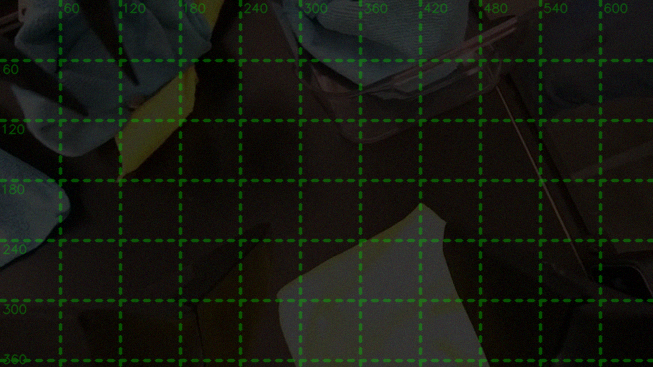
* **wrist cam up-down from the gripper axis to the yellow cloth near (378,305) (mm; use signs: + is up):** -103
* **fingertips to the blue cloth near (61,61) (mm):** 263
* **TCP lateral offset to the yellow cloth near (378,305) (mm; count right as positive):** +24
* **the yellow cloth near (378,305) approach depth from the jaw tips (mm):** 94
